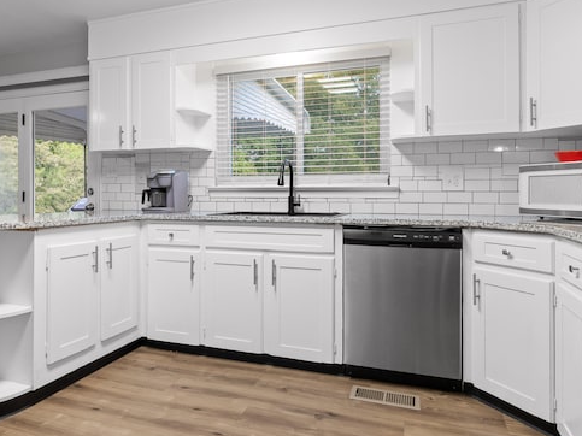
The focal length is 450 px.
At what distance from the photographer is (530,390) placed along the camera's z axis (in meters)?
2.15

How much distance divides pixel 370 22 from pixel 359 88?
1.73ft

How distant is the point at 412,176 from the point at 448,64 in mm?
768

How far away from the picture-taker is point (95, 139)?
11.8ft

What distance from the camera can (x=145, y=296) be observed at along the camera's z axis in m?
3.12

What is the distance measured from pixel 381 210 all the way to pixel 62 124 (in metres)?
3.19

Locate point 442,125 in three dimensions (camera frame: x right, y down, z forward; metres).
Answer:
(0.92, -0.56, 2.78)

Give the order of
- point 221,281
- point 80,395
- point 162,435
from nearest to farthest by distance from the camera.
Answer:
point 162,435, point 80,395, point 221,281

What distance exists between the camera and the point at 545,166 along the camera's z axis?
2.42 metres

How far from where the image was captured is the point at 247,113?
11.9ft

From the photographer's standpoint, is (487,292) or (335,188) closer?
(487,292)

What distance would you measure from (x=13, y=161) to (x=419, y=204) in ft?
13.1

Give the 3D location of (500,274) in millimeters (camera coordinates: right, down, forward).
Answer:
(1029, 274, 2302)

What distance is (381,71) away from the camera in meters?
3.26

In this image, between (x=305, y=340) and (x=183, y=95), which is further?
(x=183, y=95)

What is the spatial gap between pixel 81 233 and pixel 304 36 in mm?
1917

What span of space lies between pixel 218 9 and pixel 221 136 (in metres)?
0.96

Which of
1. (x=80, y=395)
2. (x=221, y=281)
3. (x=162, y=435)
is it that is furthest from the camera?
(x=221, y=281)

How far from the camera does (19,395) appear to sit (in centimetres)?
220

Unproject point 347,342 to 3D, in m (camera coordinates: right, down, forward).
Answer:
(0.33, 0.73, 2.69)

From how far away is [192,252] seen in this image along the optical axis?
300 cm

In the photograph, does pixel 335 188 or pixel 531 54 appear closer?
pixel 531 54

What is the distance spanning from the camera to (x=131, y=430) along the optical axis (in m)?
2.06
